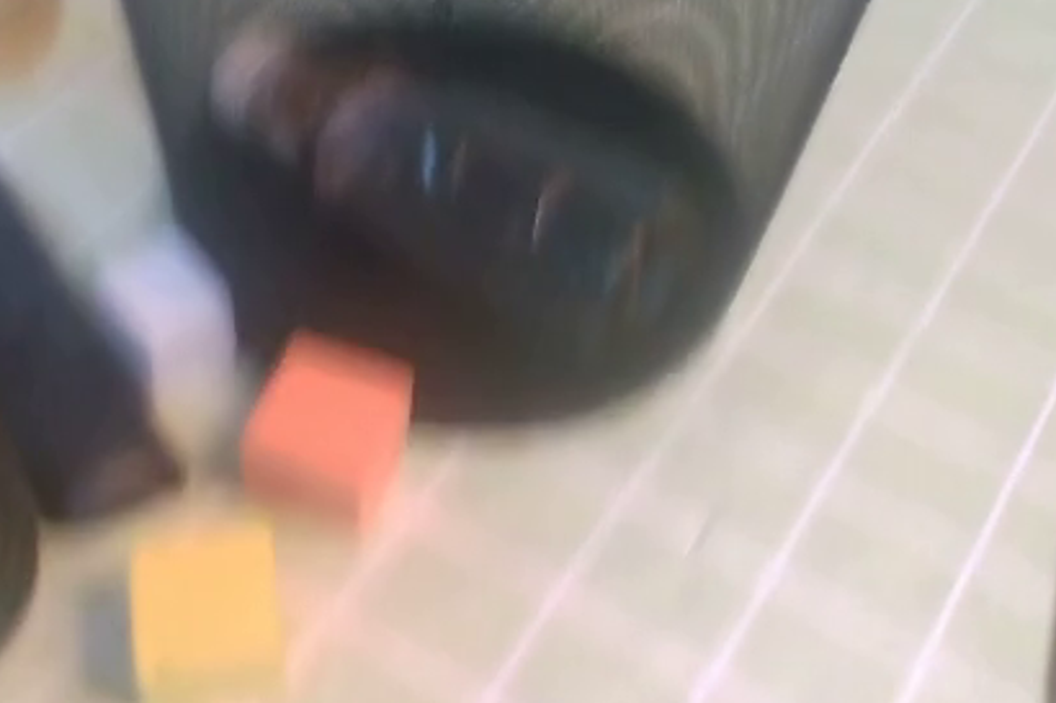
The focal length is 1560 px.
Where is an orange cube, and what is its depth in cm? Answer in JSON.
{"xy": [328, 426], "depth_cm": 42.6}
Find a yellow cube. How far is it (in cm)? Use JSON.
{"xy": [207, 627], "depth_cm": 38.3}
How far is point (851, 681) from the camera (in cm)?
43.3
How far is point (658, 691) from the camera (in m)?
0.424
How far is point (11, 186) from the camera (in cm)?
48.9
